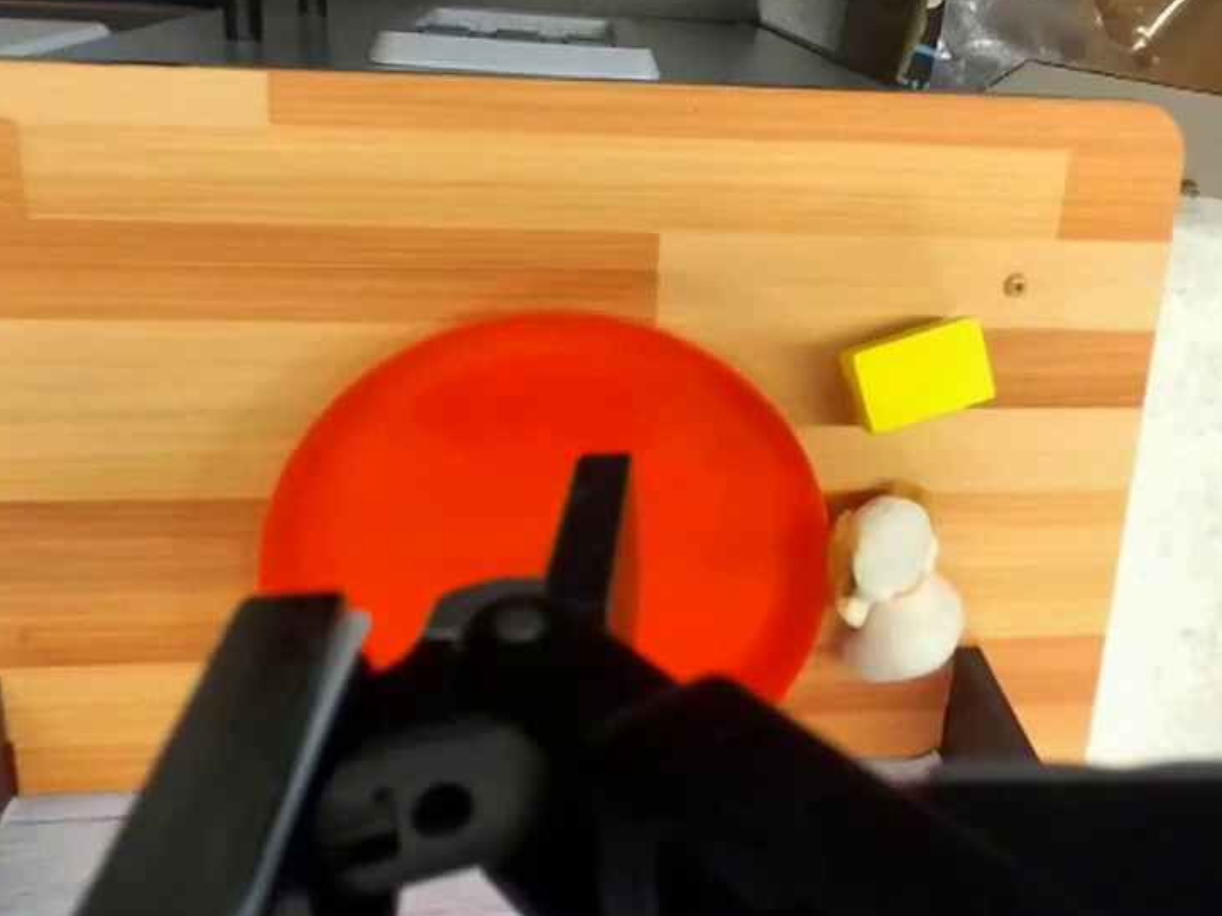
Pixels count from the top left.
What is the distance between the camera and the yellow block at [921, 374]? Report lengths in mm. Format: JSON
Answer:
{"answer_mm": 408}
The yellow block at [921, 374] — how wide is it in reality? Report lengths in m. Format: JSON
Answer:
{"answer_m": 0.032}
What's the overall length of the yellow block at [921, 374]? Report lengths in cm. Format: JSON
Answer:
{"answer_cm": 4.8}
